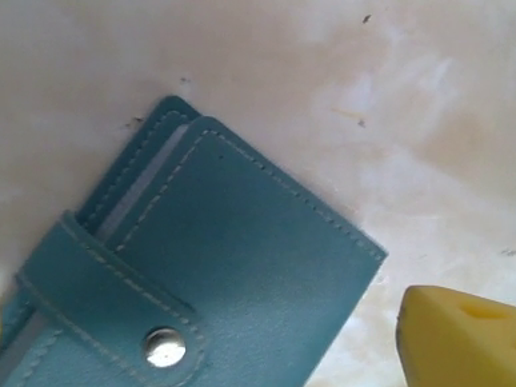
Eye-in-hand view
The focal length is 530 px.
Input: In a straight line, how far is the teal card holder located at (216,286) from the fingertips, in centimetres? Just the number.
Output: 3.7
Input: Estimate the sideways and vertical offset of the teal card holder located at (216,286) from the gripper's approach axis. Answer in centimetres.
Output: 0.5 right, then 2.3 down
